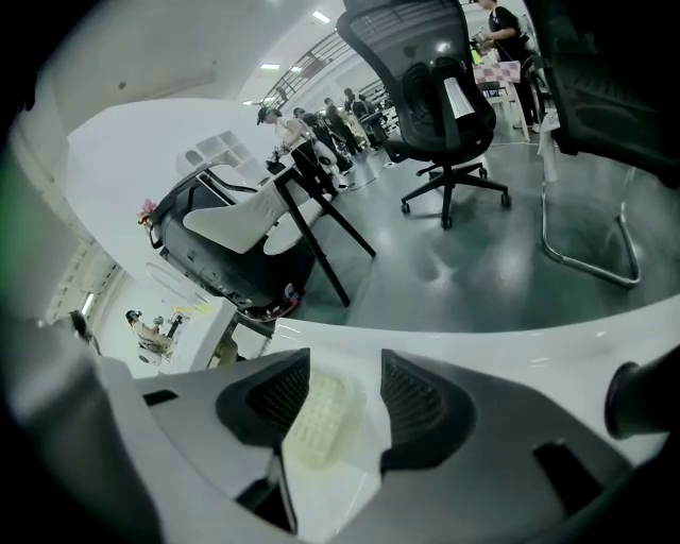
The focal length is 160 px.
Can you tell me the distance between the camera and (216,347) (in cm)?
39.2

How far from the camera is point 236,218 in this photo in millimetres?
474

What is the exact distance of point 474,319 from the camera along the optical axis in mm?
469

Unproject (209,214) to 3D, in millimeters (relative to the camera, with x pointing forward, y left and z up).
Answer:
(432, 449, 196)

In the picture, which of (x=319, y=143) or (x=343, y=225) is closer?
(x=343, y=225)

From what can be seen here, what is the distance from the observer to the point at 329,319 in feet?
2.805

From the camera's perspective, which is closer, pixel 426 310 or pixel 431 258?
pixel 426 310

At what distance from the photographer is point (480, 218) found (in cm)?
67.3

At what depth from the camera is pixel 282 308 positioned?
102.4 centimetres

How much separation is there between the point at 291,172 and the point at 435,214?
0.843m

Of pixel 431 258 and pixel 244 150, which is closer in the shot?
pixel 431 258

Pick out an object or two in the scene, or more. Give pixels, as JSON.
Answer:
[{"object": "soap dish", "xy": [320, 420]}]

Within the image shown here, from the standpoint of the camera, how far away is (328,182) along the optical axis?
7.026 feet

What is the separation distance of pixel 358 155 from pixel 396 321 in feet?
14.700

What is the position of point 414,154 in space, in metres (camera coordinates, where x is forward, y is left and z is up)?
(0.588, -0.319, 0.526)

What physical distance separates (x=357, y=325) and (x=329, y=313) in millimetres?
199

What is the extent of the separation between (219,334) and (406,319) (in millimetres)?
680

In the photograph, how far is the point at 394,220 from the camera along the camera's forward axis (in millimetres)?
1072
